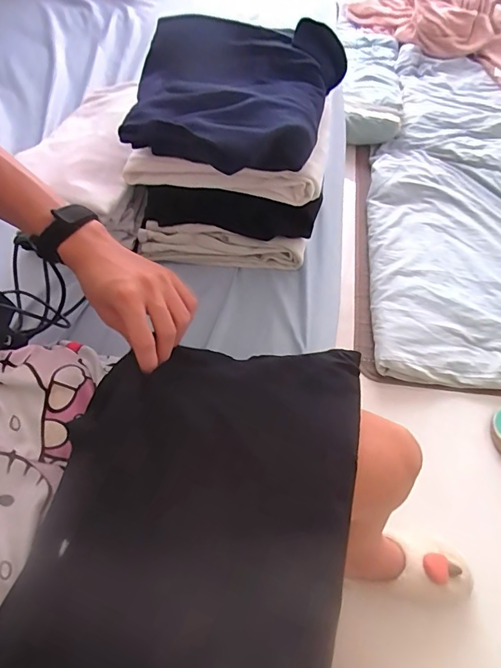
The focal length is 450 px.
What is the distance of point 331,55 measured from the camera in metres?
0.581

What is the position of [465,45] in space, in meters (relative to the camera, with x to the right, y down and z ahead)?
(0.795, -1.062, 1.653)

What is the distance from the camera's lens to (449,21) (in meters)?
1.703

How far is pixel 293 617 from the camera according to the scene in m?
0.358

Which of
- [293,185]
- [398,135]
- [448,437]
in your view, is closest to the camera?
[293,185]

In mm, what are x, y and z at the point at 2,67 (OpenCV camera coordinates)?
(-564, -607, 1019)

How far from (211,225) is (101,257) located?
8.92 inches

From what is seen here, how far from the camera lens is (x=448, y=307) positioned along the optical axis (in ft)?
3.718

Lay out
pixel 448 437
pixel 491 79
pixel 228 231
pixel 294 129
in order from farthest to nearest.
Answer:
pixel 491 79 → pixel 448 437 → pixel 228 231 → pixel 294 129

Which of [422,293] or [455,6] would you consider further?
[455,6]

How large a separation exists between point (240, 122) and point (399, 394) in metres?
0.809

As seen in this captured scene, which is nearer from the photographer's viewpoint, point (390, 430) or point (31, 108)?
point (390, 430)

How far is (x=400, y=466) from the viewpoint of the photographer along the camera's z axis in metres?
0.463

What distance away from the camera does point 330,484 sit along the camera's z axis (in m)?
0.407

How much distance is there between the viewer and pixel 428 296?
1.150 metres

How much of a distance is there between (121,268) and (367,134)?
1.295 m

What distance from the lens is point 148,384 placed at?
0.430m

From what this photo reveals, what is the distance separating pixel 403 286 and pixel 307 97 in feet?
2.399

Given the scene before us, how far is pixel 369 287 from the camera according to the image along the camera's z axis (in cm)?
120.0

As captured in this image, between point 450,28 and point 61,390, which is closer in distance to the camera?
point 61,390

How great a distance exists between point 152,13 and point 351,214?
2.636 feet

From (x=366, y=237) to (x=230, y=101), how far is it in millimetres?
887

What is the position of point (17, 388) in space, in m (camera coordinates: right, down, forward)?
(-0.228, 0.053, 0.438)
